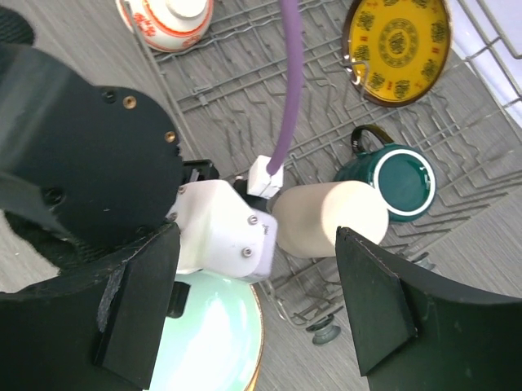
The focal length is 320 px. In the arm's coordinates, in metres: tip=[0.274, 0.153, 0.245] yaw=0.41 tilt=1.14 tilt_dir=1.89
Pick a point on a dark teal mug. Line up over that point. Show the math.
Dark teal mug: pixel (397, 170)
Going straight down, the gripper lands at: (247, 240)
Gap right in the image: about 0.169 m
Gap up in the image: about 0.087 m
Image right, in the arm's axes = (cos(yaw), sin(yaw)) = (cos(0.41), sin(0.41)) = (0.917, 0.399)
Image up, in the arm's axes = (-sin(yaw), cos(yaw)) = (-0.399, 0.917)
Move = gap right * image right + gap up * image up = 0.169 * (0.917, 0.399) + 0.087 * (-0.399, 0.917) = (0.120, 0.147) m
Goal = tip + move = (0.274, 0.153) + (0.120, 0.147) = (0.394, 0.300) m
Length of the move = sqrt(0.120^2 + 0.147^2) = 0.190 m
Already lined up (within 0.02 m)? 0.190 >= 0.02, so no
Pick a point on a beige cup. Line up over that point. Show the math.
Beige cup: pixel (308, 212)
Going straight down, the gripper lands at: (247, 240)
Gap right in the image: about 0.064 m
Gap up in the image: about 0.035 m
Image right, in the arm's axes = (cos(yaw), sin(yaw)) = (cos(0.41), sin(0.41)) = (0.917, 0.399)
Image up, in the arm's axes = (-sin(yaw), cos(yaw)) = (-0.399, 0.917)
Move = gap right * image right + gap up * image up = 0.064 * (0.917, 0.399) + 0.035 * (-0.399, 0.917) = (0.045, 0.058) m
Goal = tip + move = (0.274, 0.153) + (0.045, 0.058) = (0.319, 0.211) m
Length of the move = sqrt(0.045^2 + 0.058^2) = 0.073 m
Already lined up (within 0.02 m)? 0.073 >= 0.02, so no
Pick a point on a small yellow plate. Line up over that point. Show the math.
Small yellow plate: pixel (401, 37)
Going straight down, the gripper lands at: (247, 240)
Gap right in the image: about 0.197 m
Gap up in the image: about 0.259 m
Image right, in the arm's axes = (cos(yaw), sin(yaw)) = (cos(0.41), sin(0.41)) = (0.917, 0.399)
Image up, in the arm's axes = (-sin(yaw), cos(yaw)) = (-0.399, 0.917)
Move = gap right * image right + gap up * image up = 0.197 * (0.917, 0.399) + 0.259 * (-0.399, 0.917) = (0.077, 0.316) m
Goal = tip + move = (0.274, 0.153) + (0.077, 0.316) = (0.351, 0.469) m
Length of the move = sqrt(0.077^2 + 0.316^2) = 0.325 m
Already lined up (within 0.02 m)? 0.325 >= 0.02, so no
